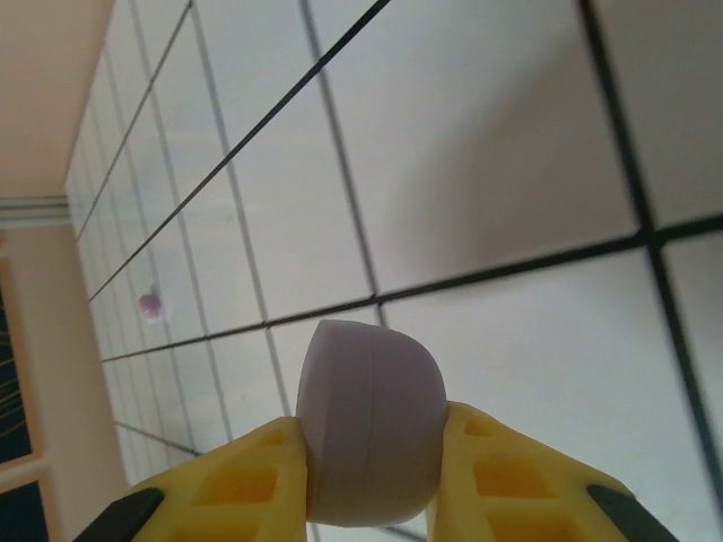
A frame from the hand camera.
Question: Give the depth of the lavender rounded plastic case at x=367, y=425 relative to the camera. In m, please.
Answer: 0.082 m.

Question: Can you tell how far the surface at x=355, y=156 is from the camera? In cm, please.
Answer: 17.6 cm.

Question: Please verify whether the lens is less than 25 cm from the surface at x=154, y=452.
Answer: Nope.

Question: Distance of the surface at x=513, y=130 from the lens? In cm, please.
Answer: 12.4 cm.

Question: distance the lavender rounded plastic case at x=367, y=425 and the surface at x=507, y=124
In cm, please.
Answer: 9.2 cm.

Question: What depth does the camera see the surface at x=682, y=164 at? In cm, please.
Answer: 9.6 cm.

